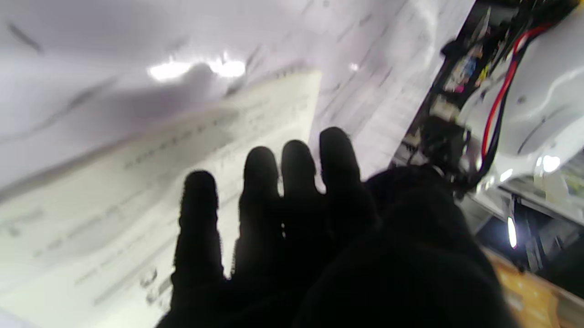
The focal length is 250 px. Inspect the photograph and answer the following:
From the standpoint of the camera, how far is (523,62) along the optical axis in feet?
0.923

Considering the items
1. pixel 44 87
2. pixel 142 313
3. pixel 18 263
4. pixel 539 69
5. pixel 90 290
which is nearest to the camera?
pixel 44 87

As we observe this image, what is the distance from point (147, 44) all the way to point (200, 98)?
3.6 cm

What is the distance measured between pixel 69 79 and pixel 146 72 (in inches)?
1.02

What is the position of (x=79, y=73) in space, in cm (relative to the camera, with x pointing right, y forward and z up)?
(-7.1, 8.4, 3.1)

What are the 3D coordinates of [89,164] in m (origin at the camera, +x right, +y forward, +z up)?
(-0.083, 0.103, 0.000)

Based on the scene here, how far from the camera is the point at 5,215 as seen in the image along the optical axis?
3.49 inches

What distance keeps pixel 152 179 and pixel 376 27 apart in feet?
0.753

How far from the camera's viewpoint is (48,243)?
105mm

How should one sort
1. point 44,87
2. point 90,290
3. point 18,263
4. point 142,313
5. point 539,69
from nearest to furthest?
1. point 44,87
2. point 18,263
3. point 90,290
4. point 142,313
5. point 539,69

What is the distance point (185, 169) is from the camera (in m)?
0.145

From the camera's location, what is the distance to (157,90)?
0.107 meters

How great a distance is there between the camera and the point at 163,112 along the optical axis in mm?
116

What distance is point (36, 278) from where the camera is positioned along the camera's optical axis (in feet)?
0.357

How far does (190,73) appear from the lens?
11.6cm

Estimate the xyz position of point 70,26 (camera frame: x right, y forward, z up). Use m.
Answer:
(-0.067, 0.076, 0.043)

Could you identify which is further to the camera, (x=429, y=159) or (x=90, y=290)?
(x=429, y=159)

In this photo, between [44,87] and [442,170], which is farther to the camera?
[442,170]

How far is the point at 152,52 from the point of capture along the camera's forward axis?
0.099 m

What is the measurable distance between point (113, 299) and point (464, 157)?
0.389 meters

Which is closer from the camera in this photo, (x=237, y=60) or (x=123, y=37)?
(x=123, y=37)

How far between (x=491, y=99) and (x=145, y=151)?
0.382 m

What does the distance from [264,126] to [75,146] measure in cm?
11.0
